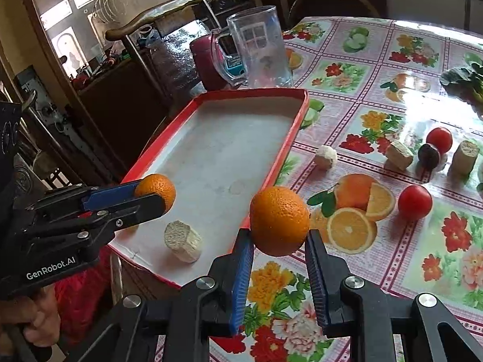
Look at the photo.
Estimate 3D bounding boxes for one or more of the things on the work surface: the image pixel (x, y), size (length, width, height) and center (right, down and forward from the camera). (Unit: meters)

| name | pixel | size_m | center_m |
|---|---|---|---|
| red tomato | [415, 202] | [0.028, 0.025, 0.027] | [0.150, 0.024, 0.179] |
| dark purple round fruit | [428, 155] | [0.024, 0.017, 0.022] | [0.196, -0.022, 0.204] |

